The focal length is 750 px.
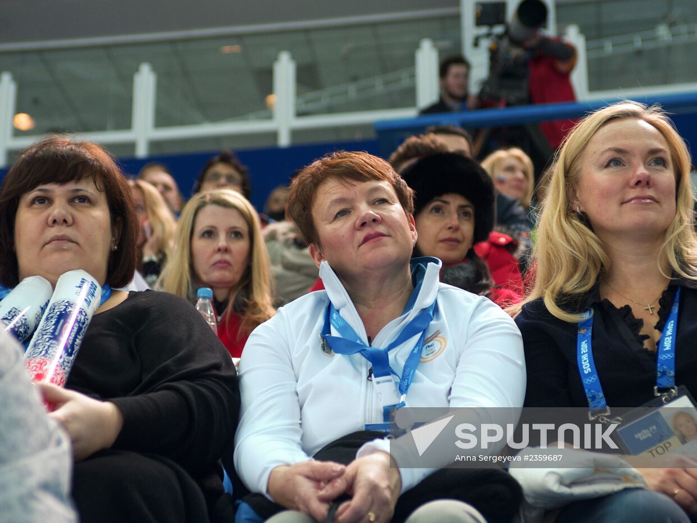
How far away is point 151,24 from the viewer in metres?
8.75

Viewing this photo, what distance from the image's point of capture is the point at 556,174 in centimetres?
224

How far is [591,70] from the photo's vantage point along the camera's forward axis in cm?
769

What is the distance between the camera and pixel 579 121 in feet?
7.55

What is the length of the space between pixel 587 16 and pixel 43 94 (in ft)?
19.8

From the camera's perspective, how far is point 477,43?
217 inches

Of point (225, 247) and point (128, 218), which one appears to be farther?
point (225, 247)

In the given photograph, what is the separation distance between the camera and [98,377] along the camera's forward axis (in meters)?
1.73

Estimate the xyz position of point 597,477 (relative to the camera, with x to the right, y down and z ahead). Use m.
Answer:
(0.48, 0.42, 1.45)

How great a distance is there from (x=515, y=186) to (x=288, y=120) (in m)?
4.43

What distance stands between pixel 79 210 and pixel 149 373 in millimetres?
547

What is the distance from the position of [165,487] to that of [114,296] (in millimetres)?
700

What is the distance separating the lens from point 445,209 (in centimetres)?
295

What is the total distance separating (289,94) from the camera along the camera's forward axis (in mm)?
8184

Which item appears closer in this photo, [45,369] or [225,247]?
[45,369]

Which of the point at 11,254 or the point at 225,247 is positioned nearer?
the point at 11,254

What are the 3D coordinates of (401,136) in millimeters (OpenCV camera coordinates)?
(332, -784, 4737)

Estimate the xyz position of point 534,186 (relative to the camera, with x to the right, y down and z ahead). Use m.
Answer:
(1.09, -0.44, 4.41)

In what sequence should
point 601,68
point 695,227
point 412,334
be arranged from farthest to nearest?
point 601,68, point 695,227, point 412,334

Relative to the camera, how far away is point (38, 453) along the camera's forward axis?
90 centimetres

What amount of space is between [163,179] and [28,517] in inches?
169

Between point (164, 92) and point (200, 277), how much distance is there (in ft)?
19.0

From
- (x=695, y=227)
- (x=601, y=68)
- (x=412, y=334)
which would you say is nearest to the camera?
(x=412, y=334)
